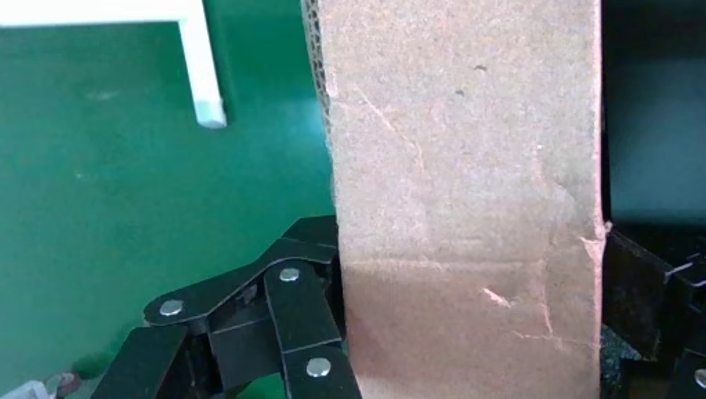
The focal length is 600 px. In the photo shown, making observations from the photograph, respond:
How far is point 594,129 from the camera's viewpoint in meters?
0.111

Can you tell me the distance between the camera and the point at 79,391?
6.819ft

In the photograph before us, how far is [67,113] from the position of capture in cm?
168.0

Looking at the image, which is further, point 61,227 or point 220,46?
point 61,227

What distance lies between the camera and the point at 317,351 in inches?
4.05

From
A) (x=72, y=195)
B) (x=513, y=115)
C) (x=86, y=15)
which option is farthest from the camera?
(x=72, y=195)

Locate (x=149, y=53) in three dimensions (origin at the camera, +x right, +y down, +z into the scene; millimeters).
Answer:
(-469, -344, 1456)

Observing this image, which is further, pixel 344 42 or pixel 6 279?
pixel 6 279

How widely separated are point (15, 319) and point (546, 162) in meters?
2.405

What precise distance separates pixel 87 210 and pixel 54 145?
0.198 m

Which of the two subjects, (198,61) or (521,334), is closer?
(521,334)

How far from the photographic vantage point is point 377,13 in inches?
4.61

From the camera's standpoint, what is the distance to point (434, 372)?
0.134 m

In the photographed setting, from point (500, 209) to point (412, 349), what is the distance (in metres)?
0.038

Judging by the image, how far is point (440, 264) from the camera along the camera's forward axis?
0.127 meters

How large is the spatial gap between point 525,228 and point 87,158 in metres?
1.755

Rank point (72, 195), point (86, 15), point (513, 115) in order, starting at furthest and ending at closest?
point (72, 195) > point (86, 15) > point (513, 115)

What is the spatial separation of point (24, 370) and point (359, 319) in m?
2.488

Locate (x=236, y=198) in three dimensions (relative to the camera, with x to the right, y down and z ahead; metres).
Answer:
(-0.275, -0.004, 1.500)

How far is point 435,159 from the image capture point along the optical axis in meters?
0.121

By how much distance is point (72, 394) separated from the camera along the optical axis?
80.87 inches

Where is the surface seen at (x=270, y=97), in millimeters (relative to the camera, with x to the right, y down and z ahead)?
(-177, -225, 1343)

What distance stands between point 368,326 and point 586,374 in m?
0.048
